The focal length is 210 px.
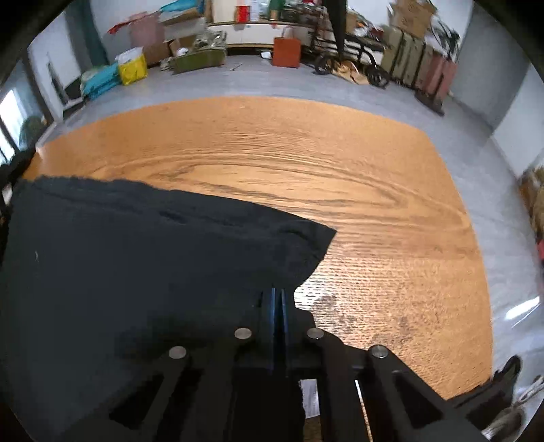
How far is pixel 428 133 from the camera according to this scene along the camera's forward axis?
100.5cm

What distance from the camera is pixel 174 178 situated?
0.632 ft

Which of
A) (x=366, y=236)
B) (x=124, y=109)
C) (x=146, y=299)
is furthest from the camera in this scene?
(x=124, y=109)

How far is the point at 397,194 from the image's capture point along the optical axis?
7.95 inches

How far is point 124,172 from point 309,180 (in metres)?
0.220

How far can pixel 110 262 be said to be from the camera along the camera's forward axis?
0.145 m

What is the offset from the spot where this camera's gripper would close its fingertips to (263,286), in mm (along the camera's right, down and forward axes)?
(-9, 2, 19)

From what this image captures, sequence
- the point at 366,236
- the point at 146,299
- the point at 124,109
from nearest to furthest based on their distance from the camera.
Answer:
1. the point at 146,299
2. the point at 366,236
3. the point at 124,109

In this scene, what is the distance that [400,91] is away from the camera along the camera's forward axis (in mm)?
1291

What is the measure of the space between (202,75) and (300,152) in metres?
1.577

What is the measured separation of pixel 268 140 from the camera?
21.9cm

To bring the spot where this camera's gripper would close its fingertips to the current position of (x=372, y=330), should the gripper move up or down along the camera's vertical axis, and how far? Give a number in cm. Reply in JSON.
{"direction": "down", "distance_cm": 3.9}

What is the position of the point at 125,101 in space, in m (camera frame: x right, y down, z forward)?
(-1.182, -1.053, 1.065)

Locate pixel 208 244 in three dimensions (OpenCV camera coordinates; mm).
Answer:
(-52, 9, 160)

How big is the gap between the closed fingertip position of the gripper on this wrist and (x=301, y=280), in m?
0.030

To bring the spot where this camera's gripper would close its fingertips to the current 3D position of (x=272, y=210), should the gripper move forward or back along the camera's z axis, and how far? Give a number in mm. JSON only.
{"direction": "forward", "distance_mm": 47}

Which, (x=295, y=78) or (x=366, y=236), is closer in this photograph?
(x=366, y=236)

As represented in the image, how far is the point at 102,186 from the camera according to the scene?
0.182 metres

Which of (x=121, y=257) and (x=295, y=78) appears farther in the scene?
(x=295, y=78)

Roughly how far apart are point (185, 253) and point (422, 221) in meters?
0.242

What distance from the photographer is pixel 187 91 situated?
3.427 feet

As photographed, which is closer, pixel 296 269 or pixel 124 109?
pixel 296 269

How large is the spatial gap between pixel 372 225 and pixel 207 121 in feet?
0.784

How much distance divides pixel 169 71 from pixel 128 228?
2047 mm

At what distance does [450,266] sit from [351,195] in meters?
0.143

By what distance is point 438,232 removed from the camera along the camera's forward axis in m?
0.184

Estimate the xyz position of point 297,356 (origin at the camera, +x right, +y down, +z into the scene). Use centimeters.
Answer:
(0.9, 4.5, 6.7)
